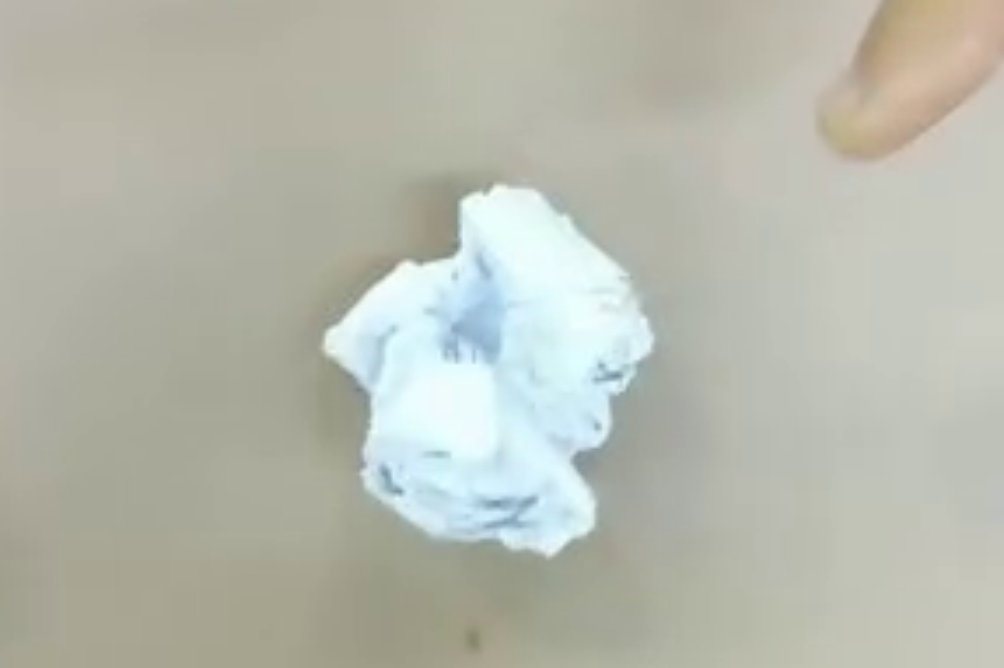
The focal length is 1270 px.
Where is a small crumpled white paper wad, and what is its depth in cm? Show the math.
Position in the image: (491, 365)
Endpoints: (383, 505), (620, 267)
Size in the image = sqrt((620 - 383)^2 + (505 - 267)^2) = 336 px
Real size ≈ 5.4 cm
Depth = focal length * real size / size in the image = 1270 * 5.4 / 336 = 20.4 cm
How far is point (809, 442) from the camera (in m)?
0.22
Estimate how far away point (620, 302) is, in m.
0.19
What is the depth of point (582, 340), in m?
0.19
